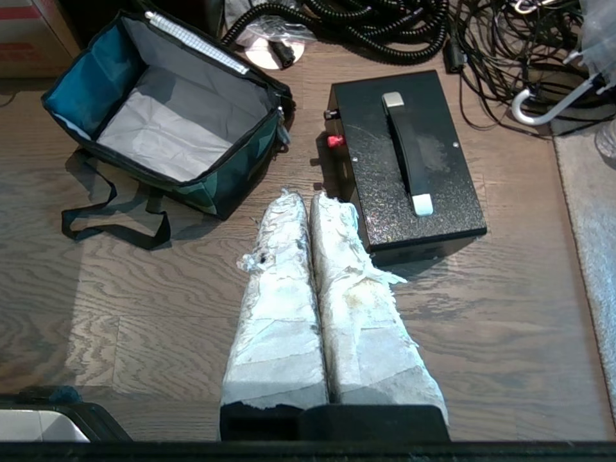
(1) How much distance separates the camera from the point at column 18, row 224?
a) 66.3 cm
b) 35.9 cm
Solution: a
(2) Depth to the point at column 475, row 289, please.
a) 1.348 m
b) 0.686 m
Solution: b
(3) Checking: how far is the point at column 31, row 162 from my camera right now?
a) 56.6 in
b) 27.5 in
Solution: b
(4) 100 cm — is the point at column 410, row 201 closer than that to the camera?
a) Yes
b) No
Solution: a
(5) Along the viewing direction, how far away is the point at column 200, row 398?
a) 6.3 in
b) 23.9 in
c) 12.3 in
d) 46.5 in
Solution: b
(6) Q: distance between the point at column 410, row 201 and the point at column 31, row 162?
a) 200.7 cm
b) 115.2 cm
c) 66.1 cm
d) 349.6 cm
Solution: c
